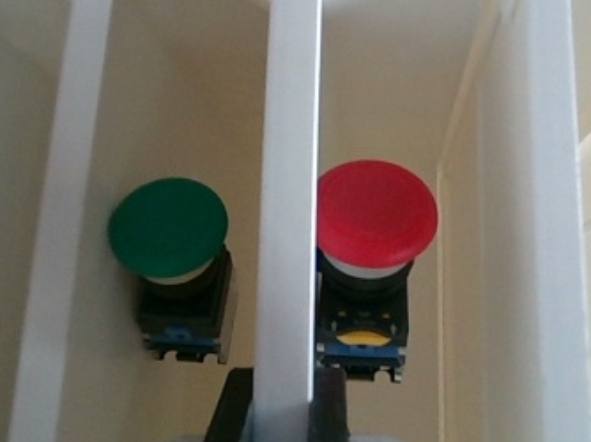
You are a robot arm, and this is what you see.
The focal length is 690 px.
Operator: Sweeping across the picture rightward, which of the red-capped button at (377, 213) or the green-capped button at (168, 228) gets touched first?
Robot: The green-capped button
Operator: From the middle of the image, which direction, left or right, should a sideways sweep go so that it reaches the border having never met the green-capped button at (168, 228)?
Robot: Right
